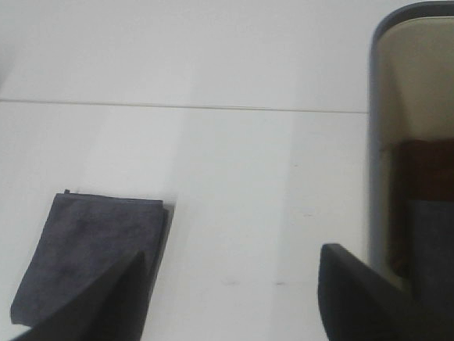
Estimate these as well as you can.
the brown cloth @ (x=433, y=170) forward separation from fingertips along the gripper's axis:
303 mm
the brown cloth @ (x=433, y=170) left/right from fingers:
Right 234 mm
